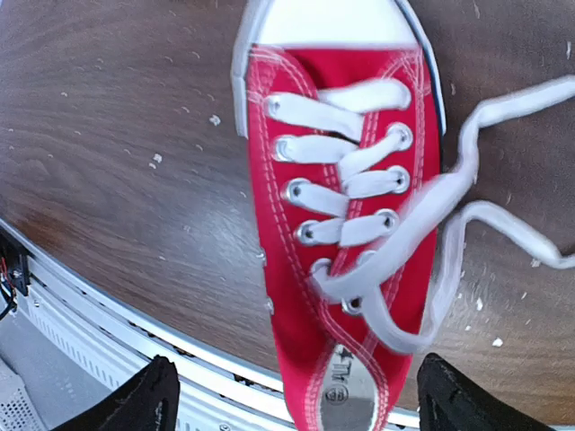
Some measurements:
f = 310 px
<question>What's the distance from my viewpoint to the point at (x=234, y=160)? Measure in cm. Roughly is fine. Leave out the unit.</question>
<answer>17</answer>
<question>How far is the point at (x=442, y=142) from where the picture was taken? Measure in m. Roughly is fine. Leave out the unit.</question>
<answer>0.14</answer>
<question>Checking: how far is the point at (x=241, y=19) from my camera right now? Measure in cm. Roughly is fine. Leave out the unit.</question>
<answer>16</answer>
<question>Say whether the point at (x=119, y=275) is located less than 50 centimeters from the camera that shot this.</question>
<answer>Yep</answer>
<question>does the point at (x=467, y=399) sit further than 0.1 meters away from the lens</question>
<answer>Nope</answer>
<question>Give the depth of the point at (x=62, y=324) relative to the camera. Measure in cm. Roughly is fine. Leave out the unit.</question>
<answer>26</answer>
